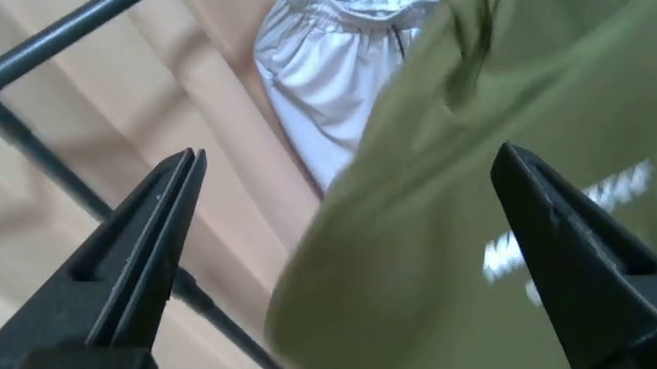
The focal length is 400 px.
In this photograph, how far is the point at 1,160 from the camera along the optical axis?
53.7 centimetres

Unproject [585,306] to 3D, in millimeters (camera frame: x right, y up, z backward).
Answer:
(71, -34, -112)

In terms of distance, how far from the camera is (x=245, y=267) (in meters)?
0.841

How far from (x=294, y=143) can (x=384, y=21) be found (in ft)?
0.842

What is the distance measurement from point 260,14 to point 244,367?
74.3cm

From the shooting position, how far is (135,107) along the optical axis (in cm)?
59.8

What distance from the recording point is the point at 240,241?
796 millimetres

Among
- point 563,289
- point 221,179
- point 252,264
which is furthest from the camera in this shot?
point 252,264

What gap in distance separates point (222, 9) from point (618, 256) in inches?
24.22

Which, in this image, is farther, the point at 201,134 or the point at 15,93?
the point at 201,134

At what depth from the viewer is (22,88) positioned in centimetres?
48.6

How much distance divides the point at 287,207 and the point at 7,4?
1.578 feet

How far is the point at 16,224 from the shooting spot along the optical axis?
561 millimetres

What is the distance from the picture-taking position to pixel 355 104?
0.611 m

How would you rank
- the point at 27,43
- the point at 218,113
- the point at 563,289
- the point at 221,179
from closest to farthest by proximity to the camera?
the point at 563,289
the point at 27,43
the point at 218,113
the point at 221,179

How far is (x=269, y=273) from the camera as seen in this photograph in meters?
0.867

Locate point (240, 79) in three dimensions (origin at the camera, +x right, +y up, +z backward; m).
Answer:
(-0.137, 0.163, -0.613)

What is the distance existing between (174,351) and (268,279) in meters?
0.229

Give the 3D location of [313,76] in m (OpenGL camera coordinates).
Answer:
(-0.023, 0.159, -0.582)

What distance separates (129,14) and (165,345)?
596 millimetres

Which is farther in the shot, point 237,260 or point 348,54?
point 237,260

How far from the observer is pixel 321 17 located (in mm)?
524

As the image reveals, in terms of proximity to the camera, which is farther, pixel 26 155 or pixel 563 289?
pixel 26 155
